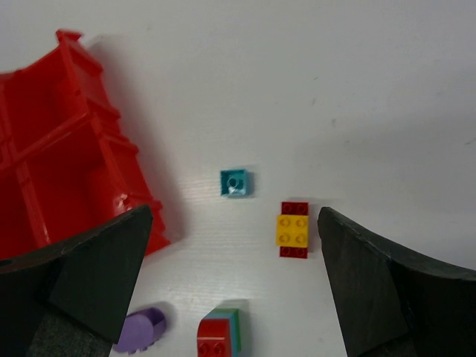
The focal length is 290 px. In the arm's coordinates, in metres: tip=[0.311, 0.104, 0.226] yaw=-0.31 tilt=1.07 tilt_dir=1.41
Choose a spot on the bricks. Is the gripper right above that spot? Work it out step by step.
Bricks: at (292, 229)
Where the gripper would land: (282, 221)
Error right in the picture ~ 0.011 m
Error up in the picture ~ -0.009 m
Picture right, in the arm's axes = (cos(yaw), sin(yaw)) = (cos(-0.31), sin(-0.31)) = (0.952, -0.305)
Picture up, in the arm's axes = (-sin(yaw), cos(yaw)) = (0.305, 0.952)
Move = error right * picture right + error up * picture up = 0.011 * (0.952, -0.305) + (-0.009) * (0.305, 0.952) = (0.008, -0.012) m
Target = tip + move = (0.311, 0.104) + (0.008, -0.012) = (0.319, 0.092) m
Length of the move = sqrt(0.008**2 + (-0.012)**2) = 0.014 m
Lined up (within 0.02 m)? 0.014 < 0.02, so yes
